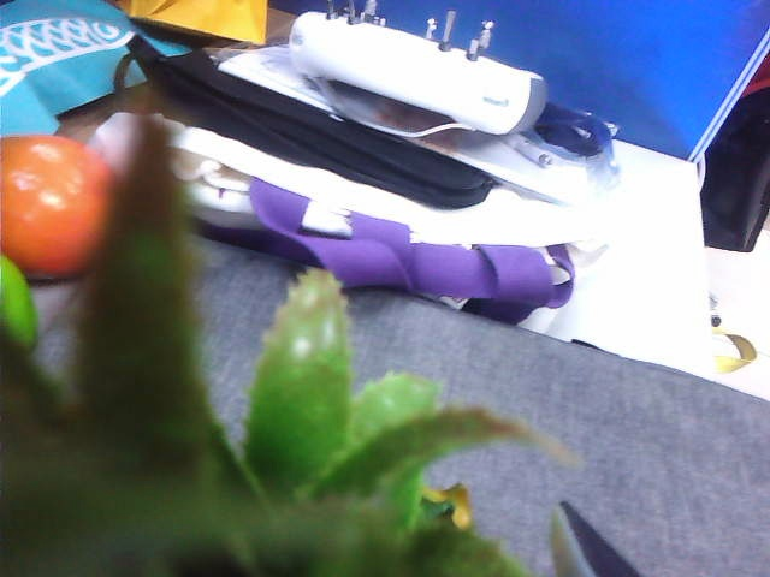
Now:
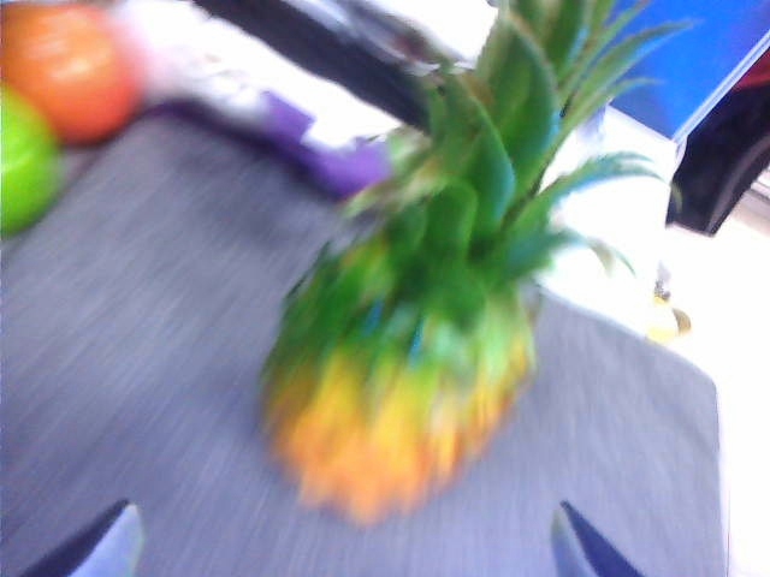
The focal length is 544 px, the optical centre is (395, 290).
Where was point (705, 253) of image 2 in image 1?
[748, 270]
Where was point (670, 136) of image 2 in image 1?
[686, 157]
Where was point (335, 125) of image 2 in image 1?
[327, 211]
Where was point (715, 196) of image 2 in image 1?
[744, 211]
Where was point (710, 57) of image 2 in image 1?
[710, 71]
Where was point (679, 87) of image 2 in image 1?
[684, 107]
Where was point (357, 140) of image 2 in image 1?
[353, 221]
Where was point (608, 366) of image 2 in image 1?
[687, 423]
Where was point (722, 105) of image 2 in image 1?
[728, 120]
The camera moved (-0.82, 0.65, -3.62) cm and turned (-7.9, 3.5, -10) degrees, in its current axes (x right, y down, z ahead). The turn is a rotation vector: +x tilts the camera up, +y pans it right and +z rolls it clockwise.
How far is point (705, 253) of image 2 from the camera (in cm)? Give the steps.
Same point in image 1: (748, 270)
Lens distortion: small
With the camera's turn undone = (748, 270) rotated by (7.9, -3.5, 10) degrees = (709, 254)
Disparity in x = 709 - 705 = 4 px, too small to triangulate
Depth by eye ~ 191.7 cm
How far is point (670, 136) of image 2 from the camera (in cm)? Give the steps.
Same point in image 1: (686, 157)
Lens distortion: small
With the camera's turn undone = (686, 157) rotated by (7.9, -3.5, 10) degrees = (680, 131)
Disparity in x = 680 - 670 = 10 px
Pixels from centre = 680 - 395 = 285 px
Depth = (focal length * move right - pixels from centre * move ahead) / disparity = (544 * (-0.82) - 285 * (-3.62)) / 10 = (-446.08 - (-1031.7)) / 10 = 585.62 / 10 = 58.6 cm
